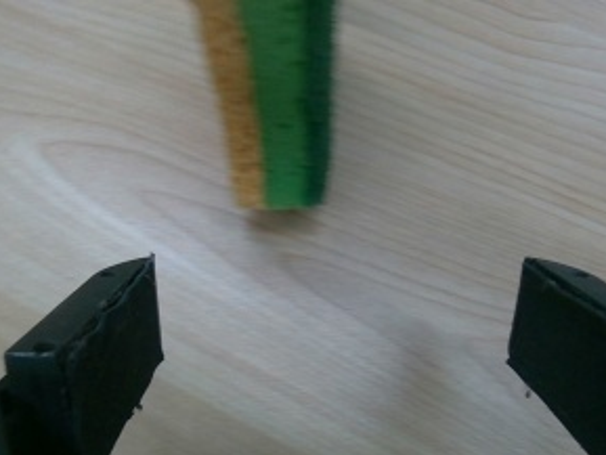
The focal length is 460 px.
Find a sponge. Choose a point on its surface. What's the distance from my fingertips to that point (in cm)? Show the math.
Where the fingertips would meet: pixel (333, 277), depth ≈ 11.2 cm
Sponge: pixel (269, 36), depth ≈ 9.6 cm
Ahead = object depth - fingertip depth = 9.6 - 11.2 = -1.6 cm
Right of the fingertips ≈ -1.5 cm
Down from the fingertips ≈ -5.2 cm
Total distance = √(ahead² + right² + down²) = √((-1.6)² + (-1.5)² + (-5.2)²) = 5.6 cm
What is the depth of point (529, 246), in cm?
14.2
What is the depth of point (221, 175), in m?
0.150
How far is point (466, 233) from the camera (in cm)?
14.4
